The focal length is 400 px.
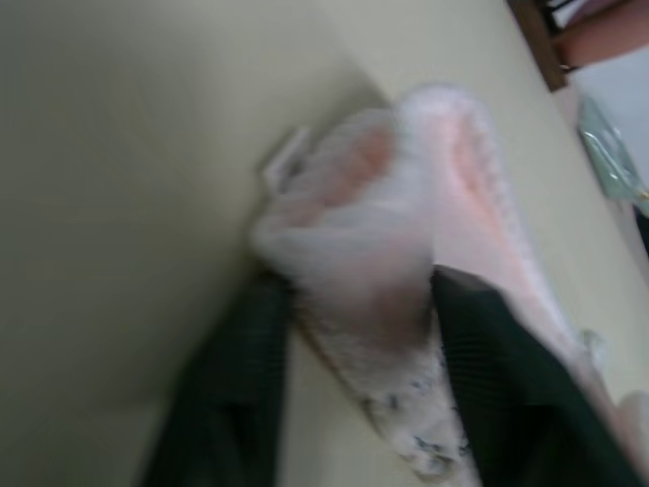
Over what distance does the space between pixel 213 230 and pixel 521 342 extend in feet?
0.207

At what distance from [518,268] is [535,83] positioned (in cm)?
30.1

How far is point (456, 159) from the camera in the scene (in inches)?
5.67

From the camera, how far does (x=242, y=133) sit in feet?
0.307

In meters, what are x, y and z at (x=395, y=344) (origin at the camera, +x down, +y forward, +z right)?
(0.024, 0.097, 0.017)

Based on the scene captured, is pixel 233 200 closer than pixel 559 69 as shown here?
Yes

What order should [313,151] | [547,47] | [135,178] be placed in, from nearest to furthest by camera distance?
[135,178] < [313,151] < [547,47]

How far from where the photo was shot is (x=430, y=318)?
0.095m

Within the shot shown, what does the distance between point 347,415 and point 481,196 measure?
3.98 inches

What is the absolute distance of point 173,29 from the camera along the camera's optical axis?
0.089 m

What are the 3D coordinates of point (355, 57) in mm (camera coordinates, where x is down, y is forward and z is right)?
(-64, 135, 10)

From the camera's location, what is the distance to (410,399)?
0.347 ft

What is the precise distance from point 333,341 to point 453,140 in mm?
85

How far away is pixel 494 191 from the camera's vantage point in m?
0.155

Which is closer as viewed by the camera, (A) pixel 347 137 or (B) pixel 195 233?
(B) pixel 195 233

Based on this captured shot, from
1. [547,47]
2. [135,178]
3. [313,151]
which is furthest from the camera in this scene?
[547,47]

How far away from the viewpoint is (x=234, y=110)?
9.4 cm

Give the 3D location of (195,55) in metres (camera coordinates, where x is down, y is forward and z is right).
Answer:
(-0.044, 0.091, -0.030)

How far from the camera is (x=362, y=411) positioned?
0.348ft

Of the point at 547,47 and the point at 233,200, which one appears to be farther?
the point at 547,47

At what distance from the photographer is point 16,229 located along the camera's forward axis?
6.1cm

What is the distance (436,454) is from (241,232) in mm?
85
